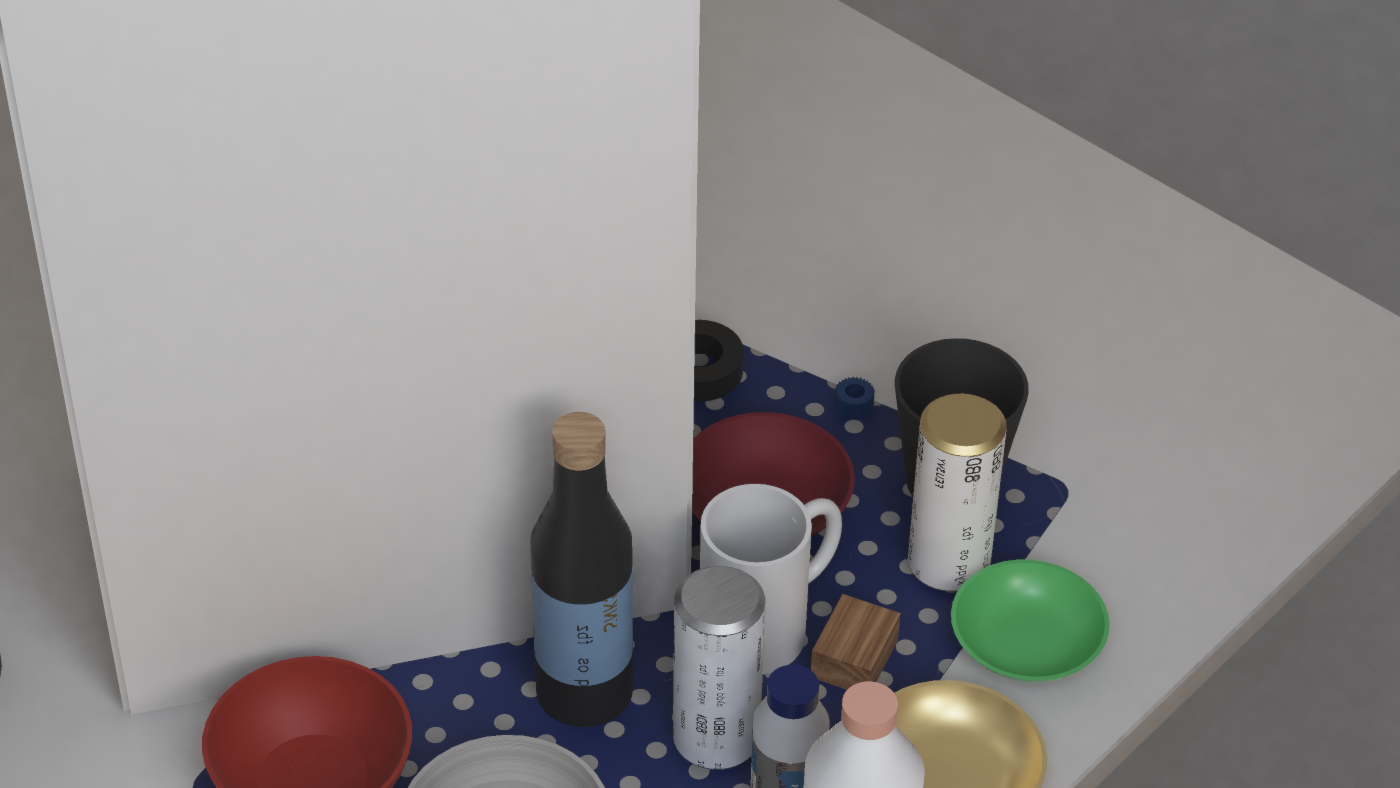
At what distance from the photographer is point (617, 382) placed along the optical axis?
5.953 feet

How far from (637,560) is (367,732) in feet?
0.65

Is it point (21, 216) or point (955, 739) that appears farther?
point (21, 216)

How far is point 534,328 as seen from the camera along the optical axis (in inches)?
69.53

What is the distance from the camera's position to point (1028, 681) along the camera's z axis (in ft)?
6.27

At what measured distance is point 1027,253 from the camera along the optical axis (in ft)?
7.26

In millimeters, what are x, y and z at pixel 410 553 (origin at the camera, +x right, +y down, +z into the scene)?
(-174, 96, 1872)

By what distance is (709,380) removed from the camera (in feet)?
6.86

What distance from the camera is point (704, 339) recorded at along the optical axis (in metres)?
2.12

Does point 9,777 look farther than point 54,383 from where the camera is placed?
No

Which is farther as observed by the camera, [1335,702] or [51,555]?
[1335,702]

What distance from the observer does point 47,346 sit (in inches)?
84.04

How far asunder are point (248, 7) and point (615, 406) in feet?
1.25

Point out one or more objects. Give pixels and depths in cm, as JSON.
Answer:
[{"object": "block", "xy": [855, 643], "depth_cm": 192.3}, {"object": "mug", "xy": [771, 555], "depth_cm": 195.0}]

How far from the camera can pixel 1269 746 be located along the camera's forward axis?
3.04 metres

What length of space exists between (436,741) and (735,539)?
0.22 meters

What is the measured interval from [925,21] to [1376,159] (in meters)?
0.57

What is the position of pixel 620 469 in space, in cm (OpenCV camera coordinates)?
(-4.8, 4.5, 186.8)
